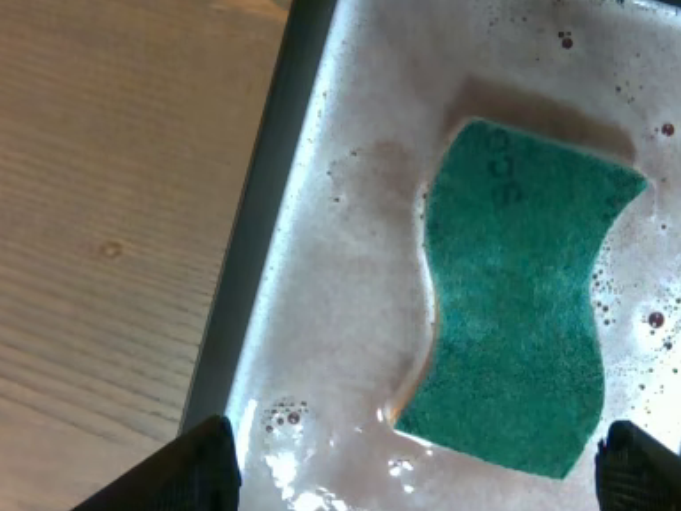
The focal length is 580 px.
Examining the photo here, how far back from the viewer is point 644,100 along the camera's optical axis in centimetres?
20.4

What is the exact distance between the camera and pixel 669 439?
0.209 meters

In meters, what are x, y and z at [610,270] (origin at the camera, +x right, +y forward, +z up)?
(0.104, 0.211, -0.006)

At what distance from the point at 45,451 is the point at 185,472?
0.202 meters

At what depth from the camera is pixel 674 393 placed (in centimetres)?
20.8

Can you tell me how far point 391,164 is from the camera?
217 mm

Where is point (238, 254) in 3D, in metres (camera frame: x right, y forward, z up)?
(-0.038, 0.226, 0.000)

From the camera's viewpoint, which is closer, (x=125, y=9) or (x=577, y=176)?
(x=577, y=176)

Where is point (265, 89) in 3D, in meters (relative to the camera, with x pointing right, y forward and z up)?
(-0.028, 0.227, 0.064)

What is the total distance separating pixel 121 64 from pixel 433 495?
0.676 ft

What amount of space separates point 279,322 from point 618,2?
0.177 metres

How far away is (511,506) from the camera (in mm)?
220

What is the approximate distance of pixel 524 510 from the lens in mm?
219

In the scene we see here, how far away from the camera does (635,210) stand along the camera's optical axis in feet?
0.679

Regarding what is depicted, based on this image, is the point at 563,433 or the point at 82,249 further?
the point at 82,249

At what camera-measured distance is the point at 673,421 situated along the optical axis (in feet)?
0.684

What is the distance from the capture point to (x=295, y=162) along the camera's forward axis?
22.2 cm

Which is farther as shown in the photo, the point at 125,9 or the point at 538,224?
the point at 125,9

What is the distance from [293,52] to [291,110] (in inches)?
0.85

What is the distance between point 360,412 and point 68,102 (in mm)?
165

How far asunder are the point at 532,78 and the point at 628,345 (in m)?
0.109
